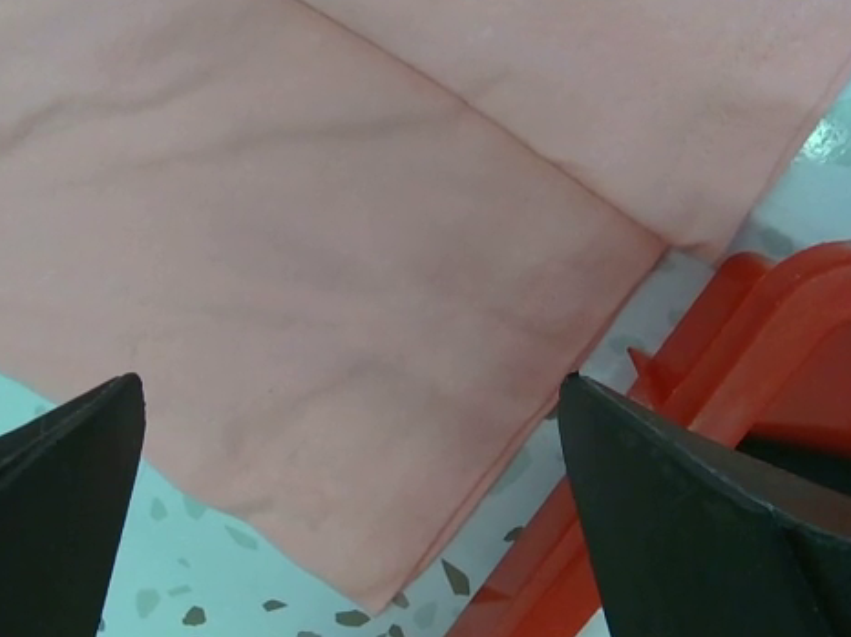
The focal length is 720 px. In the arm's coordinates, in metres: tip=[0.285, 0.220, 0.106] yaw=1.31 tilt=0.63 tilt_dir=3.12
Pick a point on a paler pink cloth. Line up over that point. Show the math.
Paler pink cloth: pixel (318, 143)
Spot straight below the gripper: (399, 285)
Offset right in the image: about -0.026 m
Offset up in the image: about 0.046 m
Image right, in the arm's axes = (cos(yaw), sin(yaw)) = (cos(1.31), sin(1.31)) = (0.258, 0.966)
Image up, in the arm's axes = (-sin(yaw), cos(yaw)) = (-0.966, 0.258)
Move = offset right * image right + offset up * image up = -0.026 * (0.258, 0.966) + 0.046 * (-0.966, 0.258) = (-0.051, -0.013) m
Goal = tip + move = (0.285, 0.220) + (-0.051, -0.013) = (0.234, 0.207) m
Length of the move = sqrt((-0.051)^2 + (-0.013)^2) = 0.053 m
Already lined up (within 0.02 m)? 0.053 >= 0.02, so no
